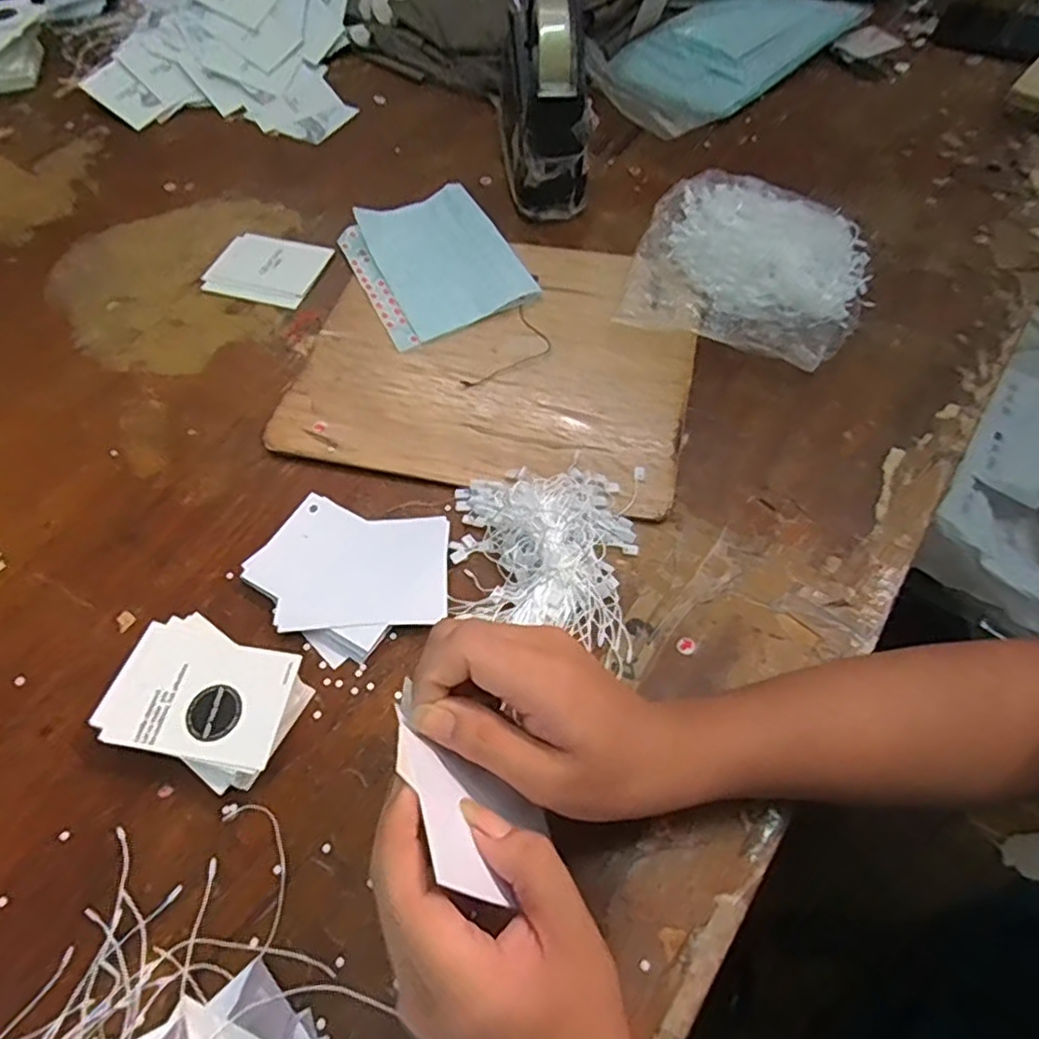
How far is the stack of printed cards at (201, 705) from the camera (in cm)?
37.1
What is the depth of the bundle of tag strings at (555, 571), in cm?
41.0
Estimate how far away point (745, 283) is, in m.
0.498
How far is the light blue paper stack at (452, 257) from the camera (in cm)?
55.4
